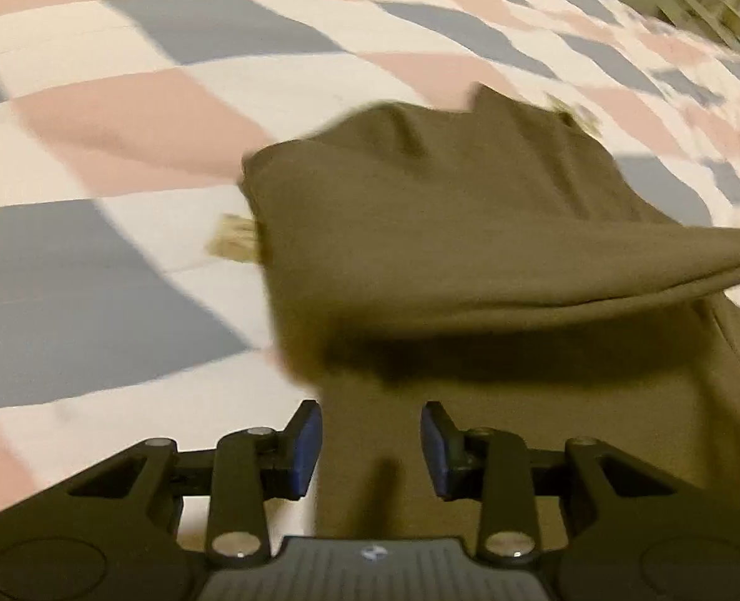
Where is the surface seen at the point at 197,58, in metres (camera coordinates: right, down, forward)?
(-0.134, -0.186, 0.307)

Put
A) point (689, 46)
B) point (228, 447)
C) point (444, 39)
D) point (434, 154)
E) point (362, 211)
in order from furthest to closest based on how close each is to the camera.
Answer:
point (689, 46) > point (444, 39) > point (434, 154) > point (362, 211) > point (228, 447)

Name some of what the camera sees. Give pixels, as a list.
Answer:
- olive-brown long-sleeved shirt [477,249]

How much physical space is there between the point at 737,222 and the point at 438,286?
0.551 meters

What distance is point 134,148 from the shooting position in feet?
0.848

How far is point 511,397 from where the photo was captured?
0.736ft

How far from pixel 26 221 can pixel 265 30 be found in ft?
0.827

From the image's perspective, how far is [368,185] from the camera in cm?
24.4

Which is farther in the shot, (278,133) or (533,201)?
(533,201)

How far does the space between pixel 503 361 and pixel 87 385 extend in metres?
0.202

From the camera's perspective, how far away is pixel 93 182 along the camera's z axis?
9.35 inches

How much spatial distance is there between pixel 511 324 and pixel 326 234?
9.6 cm

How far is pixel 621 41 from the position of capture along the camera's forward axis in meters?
0.652

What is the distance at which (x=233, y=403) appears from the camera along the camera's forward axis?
0.649ft

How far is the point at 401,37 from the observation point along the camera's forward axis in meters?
0.391

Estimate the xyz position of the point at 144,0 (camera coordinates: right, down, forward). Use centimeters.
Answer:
(-20.3, -26.7, 31.8)

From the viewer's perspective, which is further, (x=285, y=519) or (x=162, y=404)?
(x=162, y=404)

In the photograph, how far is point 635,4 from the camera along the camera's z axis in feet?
4.914
